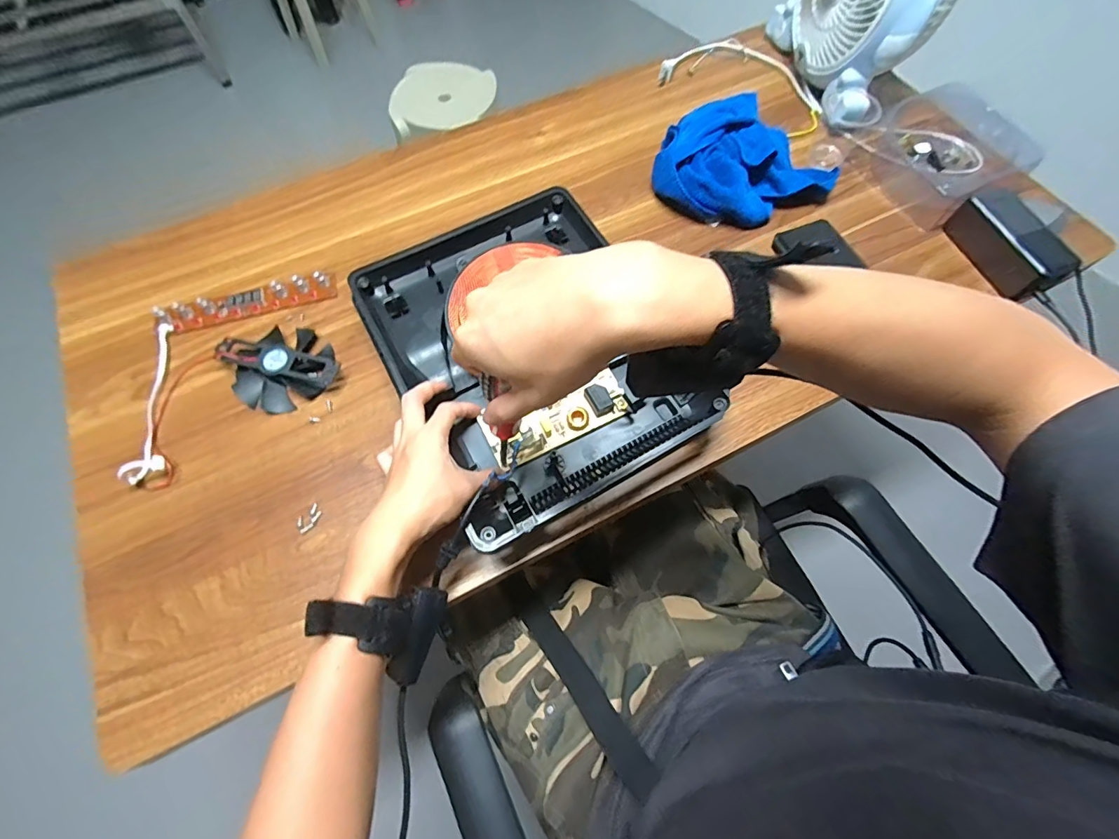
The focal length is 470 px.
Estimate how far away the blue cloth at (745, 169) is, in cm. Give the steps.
Edges: (652, 171), (840, 171)
Physical span ≈ 24.1 cm
Span in the image = 840 − 652 = 188 px
Depth = focal length × physical span ÷ span in the image = 470 × 24.1 ÷ 188 = 60.2 cm
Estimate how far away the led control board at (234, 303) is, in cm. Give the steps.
Edges: (154, 324), (333, 282)
Physical span ≈ 21.4 cm
Span in the image = √((333 − 154)² + (324 − 282)²) = 184 px
Depth = focal length × physical span ÷ span in the image = 470 × 21.4 ÷ 184 = 54.7 cm
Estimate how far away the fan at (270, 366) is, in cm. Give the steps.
Edges: (215, 354), (336, 355)
Physical span ≈ 13.1 cm
Span in the image = √((336 − 215)² + (355 − 354)²) = 121 px
Depth = focal length × physical span ÷ span in the image = 470 × 13.1 ÷ 121 = 50.9 cm
